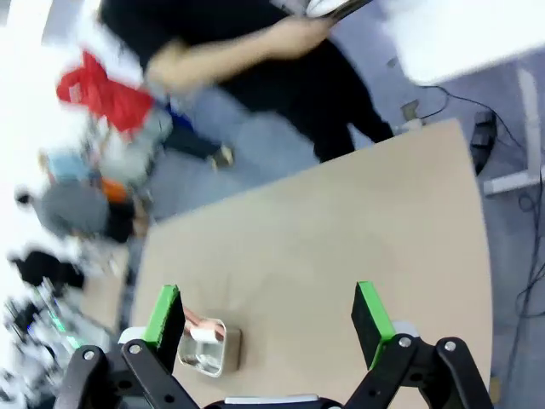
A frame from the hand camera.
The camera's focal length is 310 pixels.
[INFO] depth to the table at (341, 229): 0.585 m.
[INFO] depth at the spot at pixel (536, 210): 0.946 m.
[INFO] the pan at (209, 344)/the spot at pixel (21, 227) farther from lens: The spot at pixel (21, 227).
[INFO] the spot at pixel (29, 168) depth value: 3.667 m.
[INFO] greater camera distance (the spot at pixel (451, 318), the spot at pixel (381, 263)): The spot at pixel (381, 263).
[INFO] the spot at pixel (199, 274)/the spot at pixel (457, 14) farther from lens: The spot at pixel (199, 274).
